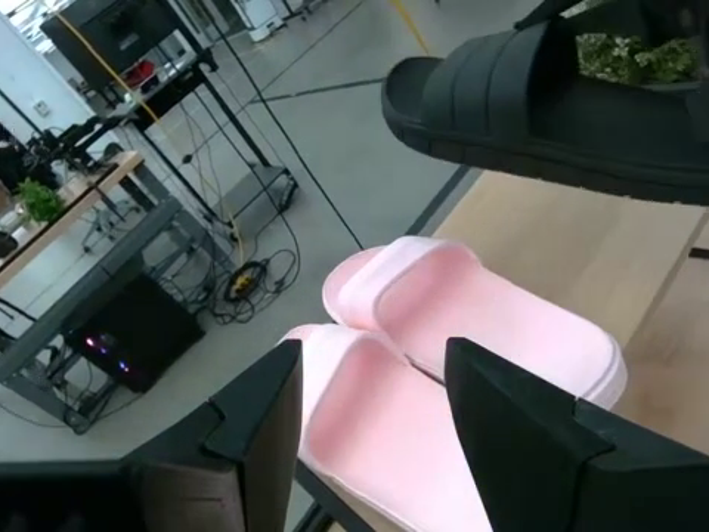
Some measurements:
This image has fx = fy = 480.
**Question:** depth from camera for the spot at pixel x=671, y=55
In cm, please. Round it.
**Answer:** About 49 cm.

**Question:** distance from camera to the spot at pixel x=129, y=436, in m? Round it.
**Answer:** About 2.15 m.

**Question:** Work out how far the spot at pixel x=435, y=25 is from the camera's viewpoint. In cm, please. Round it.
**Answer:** About 388 cm.

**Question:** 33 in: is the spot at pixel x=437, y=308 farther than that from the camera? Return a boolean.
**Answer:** False

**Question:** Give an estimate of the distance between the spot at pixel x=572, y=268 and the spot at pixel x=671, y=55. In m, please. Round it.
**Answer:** About 0.29 m.

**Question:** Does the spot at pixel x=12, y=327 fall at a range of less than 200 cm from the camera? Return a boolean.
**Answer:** False

